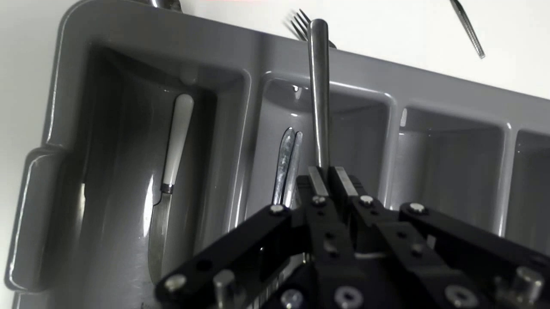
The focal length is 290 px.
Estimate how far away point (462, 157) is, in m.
0.31
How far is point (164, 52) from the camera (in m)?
0.22
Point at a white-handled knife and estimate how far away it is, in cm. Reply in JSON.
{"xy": [178, 128], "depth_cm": 30.4}
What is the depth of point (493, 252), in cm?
9.5
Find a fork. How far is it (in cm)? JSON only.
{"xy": [319, 86], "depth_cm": 17.3}
